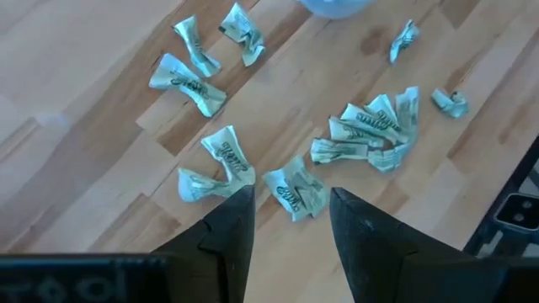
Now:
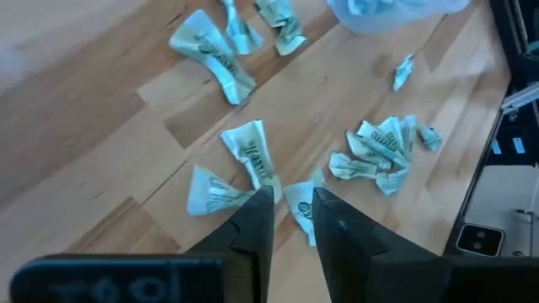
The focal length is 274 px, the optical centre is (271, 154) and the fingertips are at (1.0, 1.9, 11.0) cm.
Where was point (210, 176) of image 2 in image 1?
[190, 175]
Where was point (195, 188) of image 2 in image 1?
[182, 184]
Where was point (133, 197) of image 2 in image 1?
[143, 193]
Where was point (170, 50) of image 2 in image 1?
[152, 89]
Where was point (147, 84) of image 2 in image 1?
[142, 116]
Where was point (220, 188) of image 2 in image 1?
[198, 182]
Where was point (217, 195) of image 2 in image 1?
[197, 188]
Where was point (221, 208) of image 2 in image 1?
[203, 196]
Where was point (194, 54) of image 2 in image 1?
[170, 87]
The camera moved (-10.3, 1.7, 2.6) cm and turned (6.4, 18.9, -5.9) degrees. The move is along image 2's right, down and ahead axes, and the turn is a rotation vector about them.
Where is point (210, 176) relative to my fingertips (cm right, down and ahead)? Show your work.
Match in image 1: (190, 175)
Lens distortion: small
With the camera's turn undone = (190, 175) rotated by (-6.4, -18.9, 5.9) degrees = (70, 198)
Parallax in x = 70 − 210 = -140 px
Pixels from centre = 70 − 271 = -201 px
Depth = (focal length × move right − pixels from centre × move ahead) ÷ parallax = (274 × (-10.3) − (-201) × 2.6) ÷ (-140) = (-2822.2 − (-522.6)) ÷ (-140) = -2299.6 ÷ (-140) = 16.4 cm
Right of the camera = (x − centre x) × depth ÷ focal length = (210 − 271) × 16.4 ÷ 274 = -3.7 cm
Down from the camera = (y − centre y) × depth ÷ focal length = (176 − 154) × 16.4 ÷ 274 = 1.3 cm
From the fingertips = (right, down, depth) − fingertips = (-3.7, 1.3, 16.4) − (1.0, 1.9, 11.0) = (-4.7, -0.6, 5.4) cm
Is that point where the fingertips would close? no
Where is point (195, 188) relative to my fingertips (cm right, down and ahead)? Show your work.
Match in image 1: (182, 184)
Lens distortion: small
With the camera's turn undone = (182, 184) rotated by (-6.4, -18.9, 5.9) degrees = (57, 208)
Parallax in x = 57 − 195 = -138 px
Pixels from centre = 57 − 271 = -214 px
Depth = (focal length × move right − pixels from centre × move ahead) ÷ parallax = (274 × (-10.3) − (-214) × 2.6) ÷ (-138) = (-2822.2 − (-556.4)) ÷ (-138) = -2265.8 ÷ (-138) = 16.4 cm
Right of the camera = (x − centre x) × depth ÷ focal length = (195 − 271) × 16.4 ÷ 274 = -4.5 cm
Down from the camera = (y − centre y) × depth ÷ focal length = (188 − 154) × 16.4 ÷ 274 = 2.0 cm
From the fingertips = (right, down, depth) − fingertips = (-4.5, 2.0, 16.4) − (1.0, 1.9, 11.0) = (-5.5, 0.1, 5.4) cm
Is that point where the fingertips would close? no
